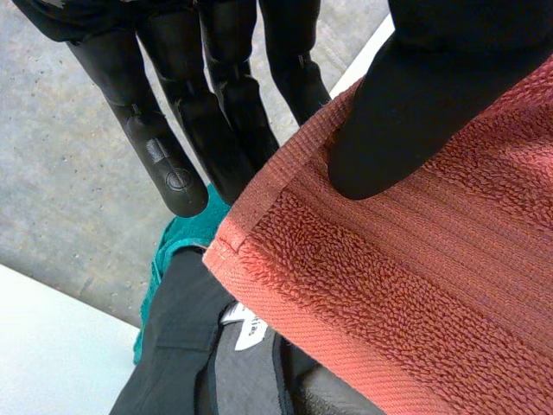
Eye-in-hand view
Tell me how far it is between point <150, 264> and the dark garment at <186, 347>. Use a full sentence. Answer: A straight line from point <150, 264> to the dark garment at <186, 347> would be 401 mm long.
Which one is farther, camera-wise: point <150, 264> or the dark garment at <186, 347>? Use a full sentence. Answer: Comparing the dark garment at <186, 347> and point <150, 264>, the more distant object is point <150, 264>.
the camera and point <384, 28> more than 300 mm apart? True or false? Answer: True.
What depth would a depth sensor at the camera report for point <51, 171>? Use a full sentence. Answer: The camera is separated from point <51, 171> by 487 mm.
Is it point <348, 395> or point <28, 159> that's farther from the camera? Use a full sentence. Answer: When point <348, 395> and point <28, 159> are compared by camera distance, the farther is point <28, 159>.
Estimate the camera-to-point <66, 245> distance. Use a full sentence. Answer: The camera sees point <66, 245> at a depth of 518 mm.
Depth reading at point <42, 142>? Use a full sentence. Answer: Point <42, 142> lies at roughly 475 mm from the camera.
